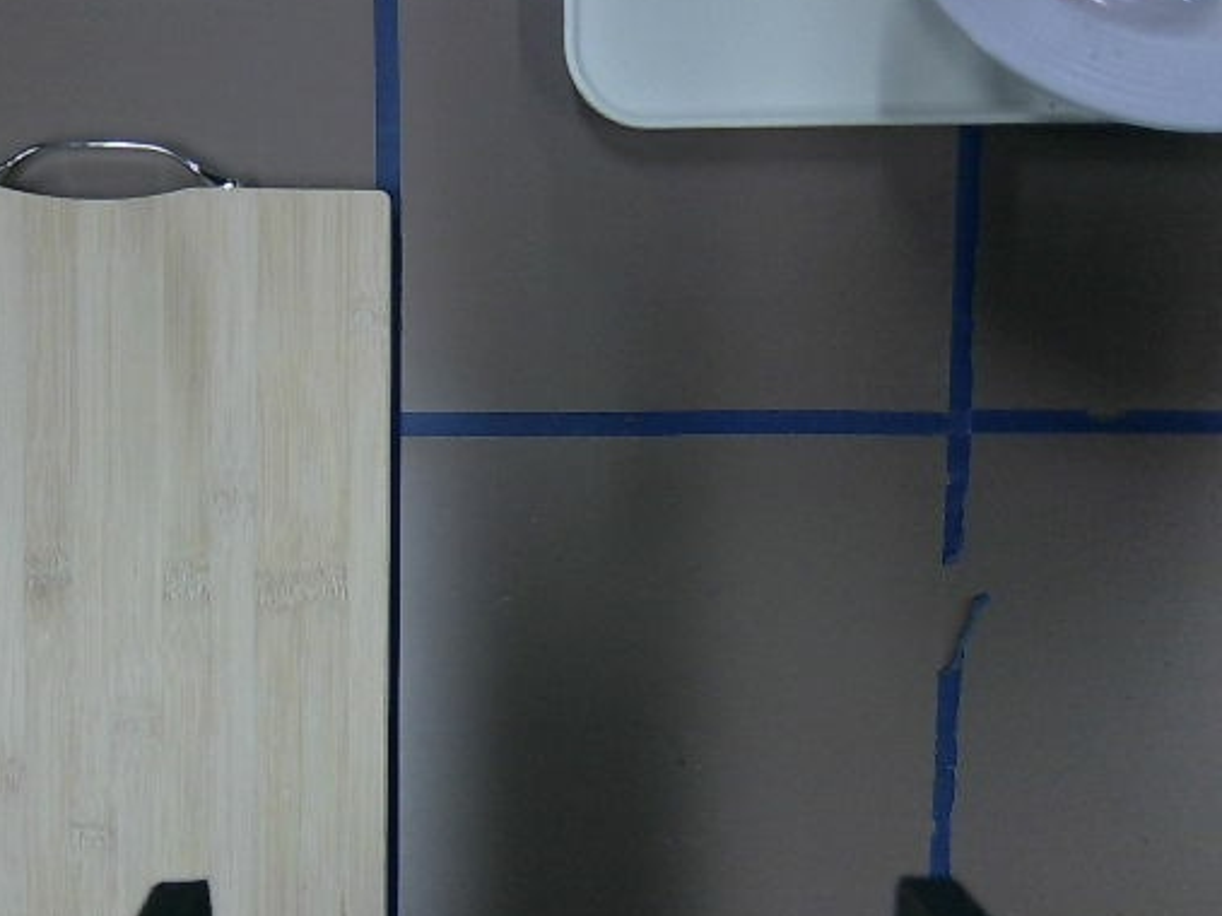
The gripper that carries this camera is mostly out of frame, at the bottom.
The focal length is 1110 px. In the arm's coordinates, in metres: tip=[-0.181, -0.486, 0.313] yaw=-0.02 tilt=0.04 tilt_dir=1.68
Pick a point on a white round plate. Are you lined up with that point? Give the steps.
White round plate: at (1117, 27)
Spot straight below the gripper: (491, 592)
Offset right in the image: about 0.244 m
Offset up in the image: about 0.220 m
Image right, in the arm's axes = (cos(yaw), sin(yaw)) = (cos(-0.02), sin(-0.02)) = (1.000, -0.020)
Image up, in the arm's axes = (-sin(yaw), cos(yaw)) = (0.020, 1.000)
Move = offset right * image right + offset up * image up = 0.244 * (1.000, -0.020) + 0.220 * (0.020, 1.000) = (0.248, 0.215) m
New position = tip + move = (-0.181, -0.486) + (0.248, 0.215) = (0.067, -0.271) m
Length of the move = sqrt(0.248^2 + 0.215^2) = 0.328 m
Lined up (within 0.02 m)? 0.328 >= 0.02, so no
